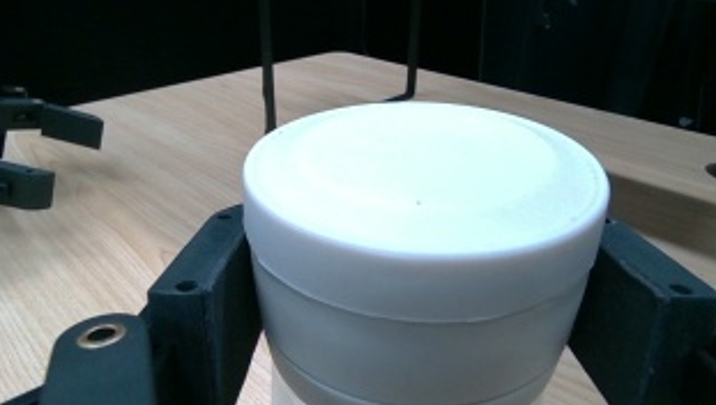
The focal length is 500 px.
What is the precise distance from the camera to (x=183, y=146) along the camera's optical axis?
45.8 centimetres

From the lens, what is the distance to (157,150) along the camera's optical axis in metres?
0.451

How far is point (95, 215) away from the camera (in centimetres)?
35.2

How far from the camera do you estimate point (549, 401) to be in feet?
0.713

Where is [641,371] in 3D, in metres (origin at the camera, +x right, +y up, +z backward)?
(0.040, -0.024, -0.070)

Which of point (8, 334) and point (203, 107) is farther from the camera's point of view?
point (203, 107)

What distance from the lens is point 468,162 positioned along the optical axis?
78mm

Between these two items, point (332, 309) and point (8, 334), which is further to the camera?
point (8, 334)

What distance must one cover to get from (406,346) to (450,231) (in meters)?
0.016

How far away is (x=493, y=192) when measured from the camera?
0.071 metres

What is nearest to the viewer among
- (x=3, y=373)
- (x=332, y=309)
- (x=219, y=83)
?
(x=332, y=309)

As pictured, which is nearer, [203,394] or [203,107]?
[203,394]

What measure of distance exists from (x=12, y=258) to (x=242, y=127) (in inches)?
9.65

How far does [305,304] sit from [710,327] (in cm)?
5.6

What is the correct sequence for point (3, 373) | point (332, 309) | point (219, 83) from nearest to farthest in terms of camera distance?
point (332, 309)
point (3, 373)
point (219, 83)

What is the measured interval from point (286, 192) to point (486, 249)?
2.8cm

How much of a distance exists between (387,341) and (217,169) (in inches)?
14.75

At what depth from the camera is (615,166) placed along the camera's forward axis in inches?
16.90

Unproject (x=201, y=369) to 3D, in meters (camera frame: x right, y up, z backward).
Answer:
(-0.022, -0.023, -0.070)

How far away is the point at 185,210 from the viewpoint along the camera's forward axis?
35.7 centimetres

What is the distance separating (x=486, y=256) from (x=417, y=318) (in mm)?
12

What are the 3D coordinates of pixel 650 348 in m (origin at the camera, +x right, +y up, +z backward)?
(0.041, -0.020, -0.069)

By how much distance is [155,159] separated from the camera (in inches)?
16.98
